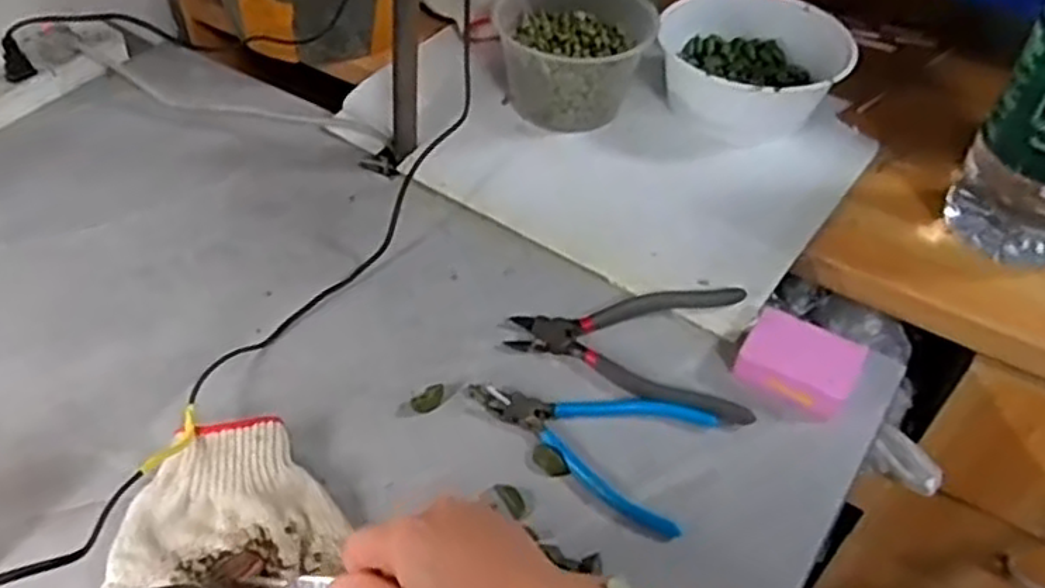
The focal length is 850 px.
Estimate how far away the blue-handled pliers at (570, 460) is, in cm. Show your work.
Edges: (468, 386), (679, 534)
Real span parallel to the image plane ≈ 17.0 cm
Apparent span = √((679 - 468)² + (534 - 386)²) = 258 px
Distance = focal length × real span / apparent span = 850 × 17.0 / 258 = 56.0 cm
